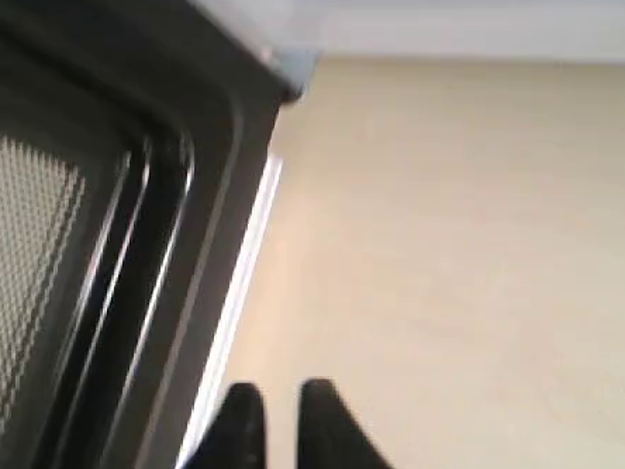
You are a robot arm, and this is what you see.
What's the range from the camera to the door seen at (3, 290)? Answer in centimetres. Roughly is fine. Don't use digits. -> eighteen centimetres
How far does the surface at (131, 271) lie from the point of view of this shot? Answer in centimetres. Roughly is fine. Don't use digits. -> twenty-one centimetres
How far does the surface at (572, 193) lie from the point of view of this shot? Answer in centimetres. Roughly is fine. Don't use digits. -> twenty-two centimetres
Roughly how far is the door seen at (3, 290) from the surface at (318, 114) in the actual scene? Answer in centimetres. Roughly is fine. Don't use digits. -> thirteen centimetres
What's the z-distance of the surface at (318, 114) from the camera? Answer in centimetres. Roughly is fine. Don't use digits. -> twenty-seven centimetres
